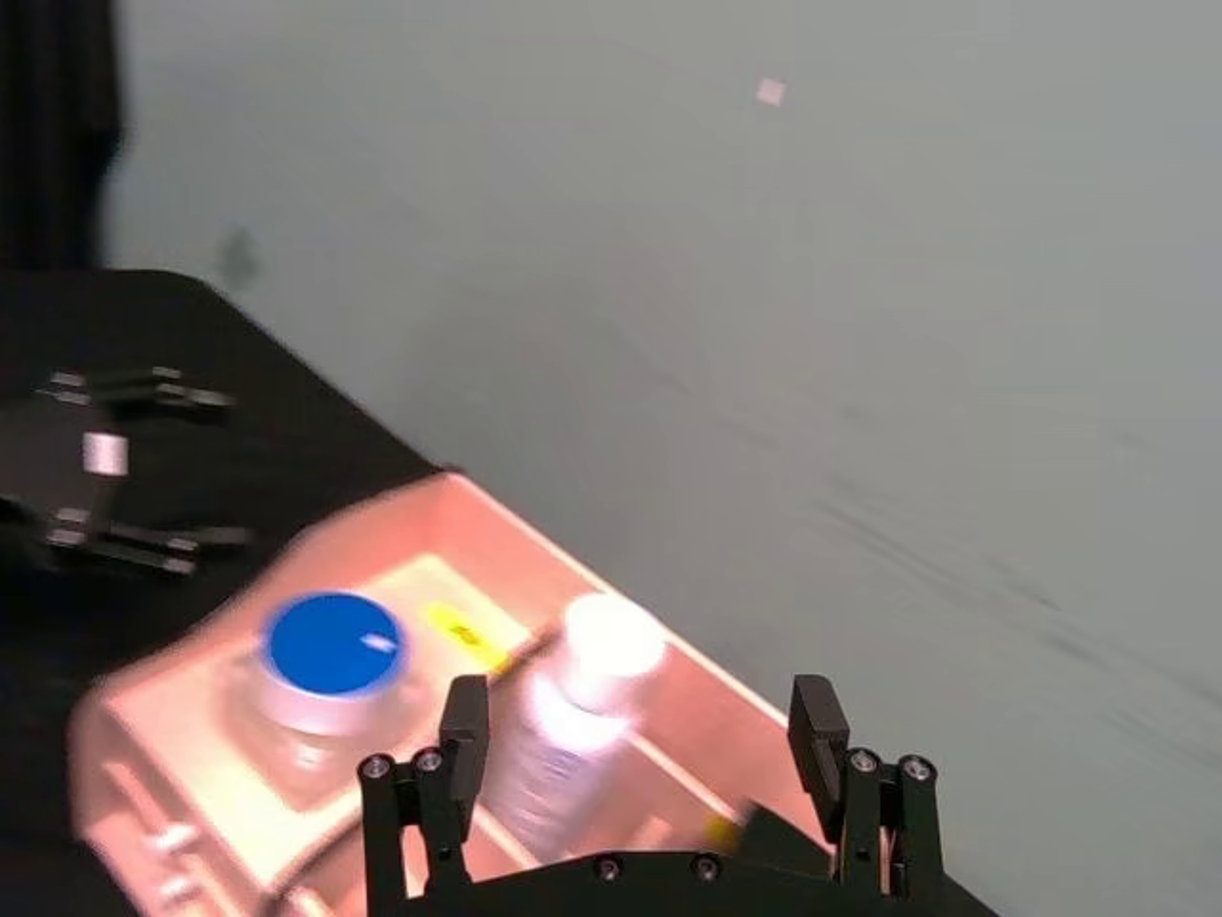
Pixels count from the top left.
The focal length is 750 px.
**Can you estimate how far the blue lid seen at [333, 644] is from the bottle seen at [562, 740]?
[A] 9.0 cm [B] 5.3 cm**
A

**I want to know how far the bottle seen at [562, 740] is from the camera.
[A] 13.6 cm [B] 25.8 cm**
B

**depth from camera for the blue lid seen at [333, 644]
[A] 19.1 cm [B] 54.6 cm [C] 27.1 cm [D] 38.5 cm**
C

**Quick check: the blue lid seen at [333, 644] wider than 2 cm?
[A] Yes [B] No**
A

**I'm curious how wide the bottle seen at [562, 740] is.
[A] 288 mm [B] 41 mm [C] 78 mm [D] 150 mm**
B

